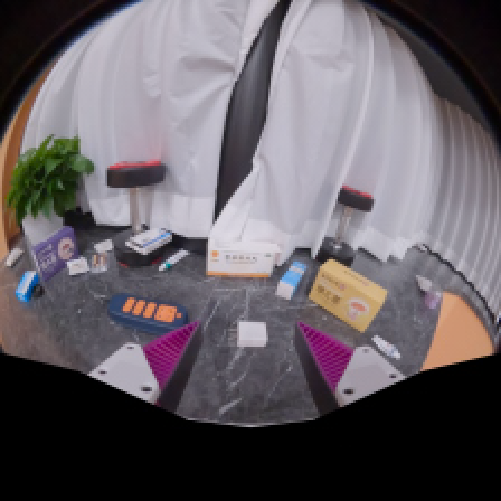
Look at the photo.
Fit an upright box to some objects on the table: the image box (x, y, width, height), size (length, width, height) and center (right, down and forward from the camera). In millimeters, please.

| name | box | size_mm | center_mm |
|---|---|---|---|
| dark blue power strip | [107, 293, 81, 42] | [165, 57, 36] | [-196, 129, 317] |

